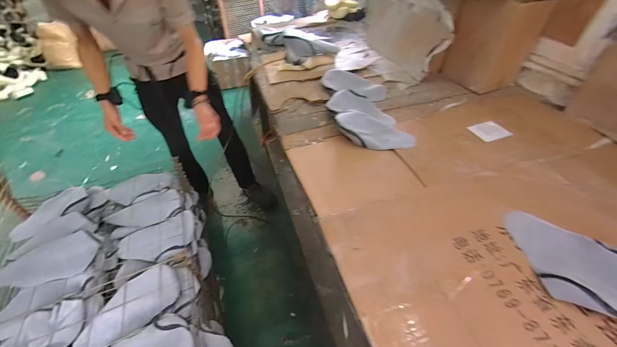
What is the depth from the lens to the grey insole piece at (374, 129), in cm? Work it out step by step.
Edge pixels: (336, 114), (410, 147)
Physical span parallel to the image plane ~ 30.8 cm
Apparent span = sqrt((410 - 336)**2 + (147 - 114)**2) = 81 px
Focal length ~ 270 px
Depth = focal length * physical span / apparent span = 270 * 30.8 / 81 = 102.7 cm
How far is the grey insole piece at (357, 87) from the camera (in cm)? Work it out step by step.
Edge pixels: (322, 77), (386, 93)
Physical span parallel to the image plane ~ 30.7 cm
Apparent span = sqrt((386 - 322)**2 + (93 - 77)**2) = 66 px
Depth = focal length * physical span / apparent span = 270 * 30.7 / 66 = 125.6 cm
